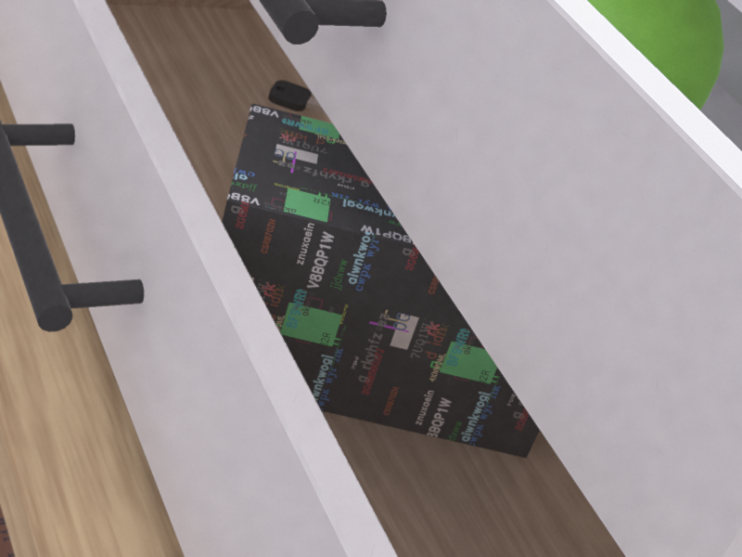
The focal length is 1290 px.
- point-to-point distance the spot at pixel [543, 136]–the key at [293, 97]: 32.2 cm.
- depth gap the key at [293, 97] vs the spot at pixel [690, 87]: 21.8 cm.
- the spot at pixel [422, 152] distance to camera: 36.8 cm.
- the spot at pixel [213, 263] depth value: 36.6 cm.
